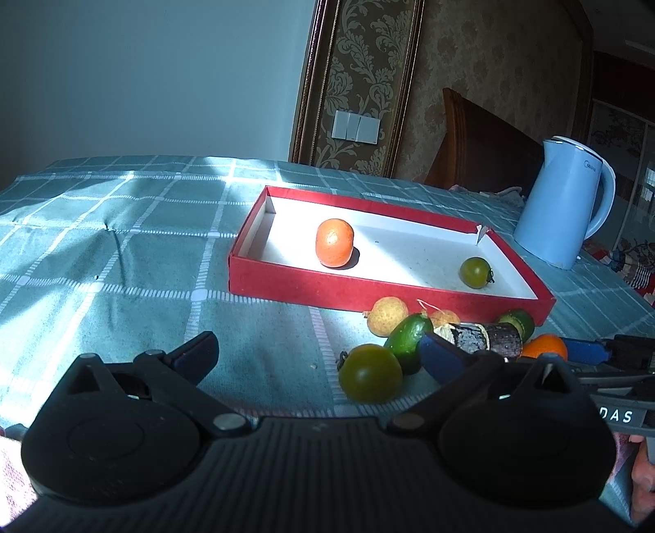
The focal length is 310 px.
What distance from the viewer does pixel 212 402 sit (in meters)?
0.068

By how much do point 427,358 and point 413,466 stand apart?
85 mm

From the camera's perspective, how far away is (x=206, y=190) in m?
0.430

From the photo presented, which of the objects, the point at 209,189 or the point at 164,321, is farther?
the point at 209,189

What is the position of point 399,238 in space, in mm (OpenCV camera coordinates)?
(104, -28, 382)

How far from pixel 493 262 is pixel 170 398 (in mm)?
409

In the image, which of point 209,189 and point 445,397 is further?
point 209,189

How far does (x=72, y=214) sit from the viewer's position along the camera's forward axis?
29.0 cm

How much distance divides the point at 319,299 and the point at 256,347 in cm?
6.4

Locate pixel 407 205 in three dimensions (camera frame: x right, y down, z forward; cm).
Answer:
(16.4, -10.0, 54.5)

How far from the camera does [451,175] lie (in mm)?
1095

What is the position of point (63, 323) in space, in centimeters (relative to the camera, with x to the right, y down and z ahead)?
(-18.0, 4.5, 15.5)

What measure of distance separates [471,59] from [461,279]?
1297 mm

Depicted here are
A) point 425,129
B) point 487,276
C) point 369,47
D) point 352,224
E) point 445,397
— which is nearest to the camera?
point 445,397

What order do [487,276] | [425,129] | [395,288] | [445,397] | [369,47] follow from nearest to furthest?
[445,397], [395,288], [487,276], [369,47], [425,129]

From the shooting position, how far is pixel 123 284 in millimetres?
210

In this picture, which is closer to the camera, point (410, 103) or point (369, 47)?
point (369, 47)

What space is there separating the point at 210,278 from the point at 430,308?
0.179m

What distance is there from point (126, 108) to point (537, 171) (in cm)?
215.5

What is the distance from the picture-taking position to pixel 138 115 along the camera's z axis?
2.196 feet

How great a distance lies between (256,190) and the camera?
465 millimetres

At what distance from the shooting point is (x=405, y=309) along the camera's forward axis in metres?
0.209

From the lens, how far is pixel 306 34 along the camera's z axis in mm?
699
